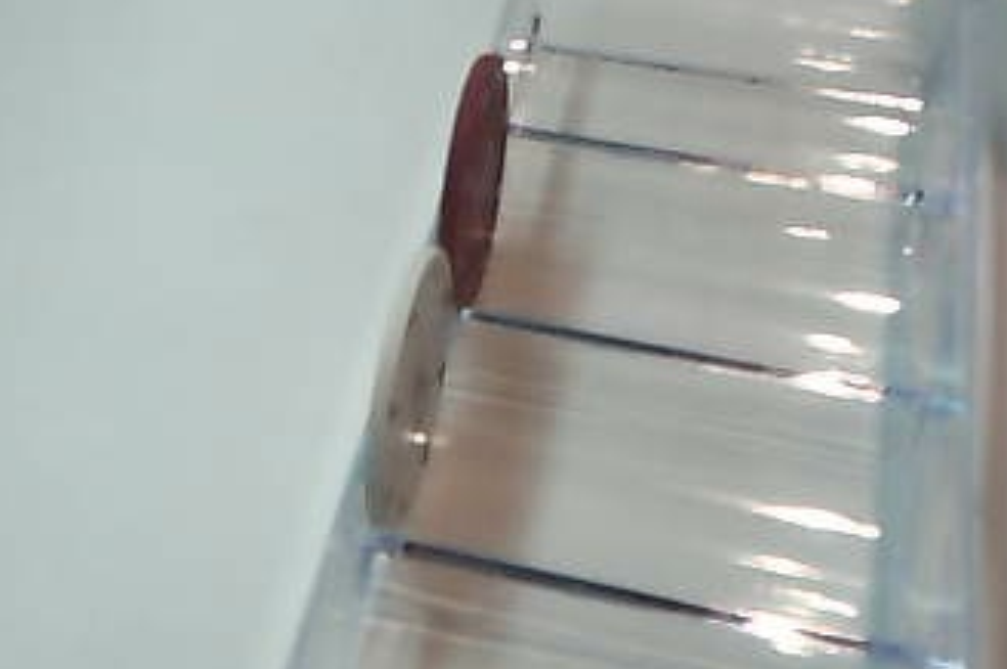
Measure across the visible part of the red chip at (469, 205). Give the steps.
Real span ≈ 3.6 cm
Edges: (456, 298), (491, 52)
Apparent span = √((491 − 456)² + (298 − 52)²) = 248 px
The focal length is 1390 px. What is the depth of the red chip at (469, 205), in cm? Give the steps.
Depth = focal length × real span / apparent span = 1390 × 3.6 / 248 = 20.2 cm
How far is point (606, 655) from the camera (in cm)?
18.5
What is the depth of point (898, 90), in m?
0.252
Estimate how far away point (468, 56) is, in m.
0.259
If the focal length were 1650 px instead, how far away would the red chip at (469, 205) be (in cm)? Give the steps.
Depth = focal length × real span / apparent span = 1650 × 3.6 / 248 = 24.0 cm
